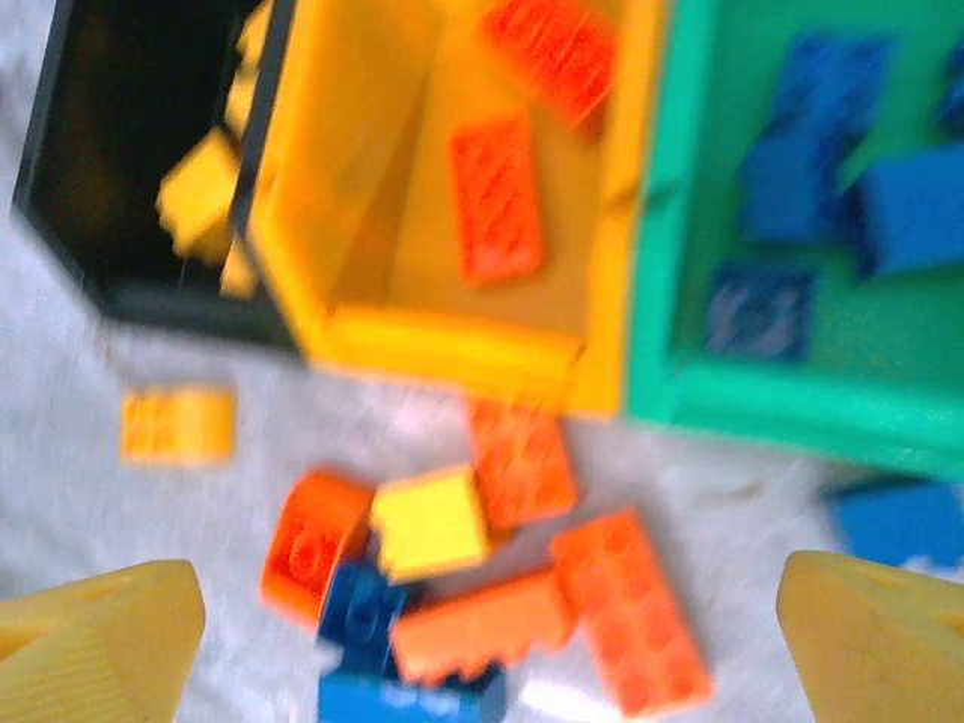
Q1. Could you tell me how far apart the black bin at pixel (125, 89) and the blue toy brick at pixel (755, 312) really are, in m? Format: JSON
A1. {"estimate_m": 0.277}

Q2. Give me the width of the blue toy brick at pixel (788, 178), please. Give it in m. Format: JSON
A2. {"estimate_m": 0.028}

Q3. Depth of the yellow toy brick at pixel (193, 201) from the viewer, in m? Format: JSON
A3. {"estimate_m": 0.258}

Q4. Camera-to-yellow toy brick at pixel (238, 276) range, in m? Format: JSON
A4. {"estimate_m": 0.245}

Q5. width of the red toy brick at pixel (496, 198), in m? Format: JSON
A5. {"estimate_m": 0.033}

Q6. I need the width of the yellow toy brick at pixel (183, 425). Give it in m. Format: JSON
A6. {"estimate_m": 0.035}

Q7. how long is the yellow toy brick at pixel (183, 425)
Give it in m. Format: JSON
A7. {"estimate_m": 0.053}

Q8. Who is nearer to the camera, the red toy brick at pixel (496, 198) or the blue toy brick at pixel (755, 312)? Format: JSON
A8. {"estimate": "blue toy brick"}

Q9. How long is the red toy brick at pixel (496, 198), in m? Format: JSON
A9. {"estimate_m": 0.064}

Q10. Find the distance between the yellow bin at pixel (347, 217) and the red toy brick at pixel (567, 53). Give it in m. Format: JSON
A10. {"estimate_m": 0.103}

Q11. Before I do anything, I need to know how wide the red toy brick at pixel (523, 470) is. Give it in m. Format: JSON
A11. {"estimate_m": 0.033}

